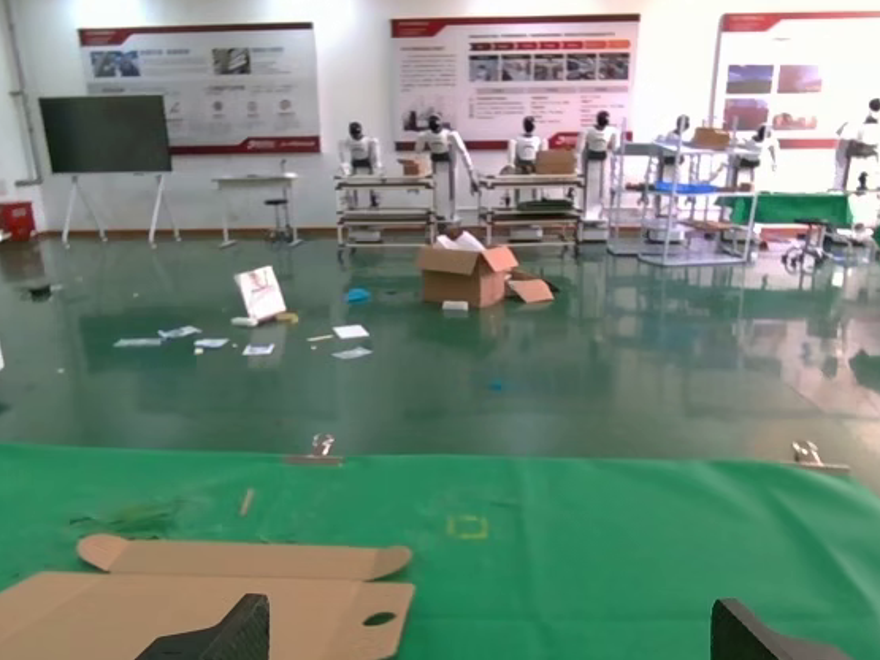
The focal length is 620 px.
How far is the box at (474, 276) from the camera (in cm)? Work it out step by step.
Real size: about 59.2 cm
Endpoints: (422, 276), (506, 276)
Size in the image = 506 - 422 = 84 px
Depth = focal length * real size / size in the image = 620 * 59.2 / 84 = 437.0 cm
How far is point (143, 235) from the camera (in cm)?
697.6
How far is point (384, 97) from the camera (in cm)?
667.5
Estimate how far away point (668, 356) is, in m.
3.680
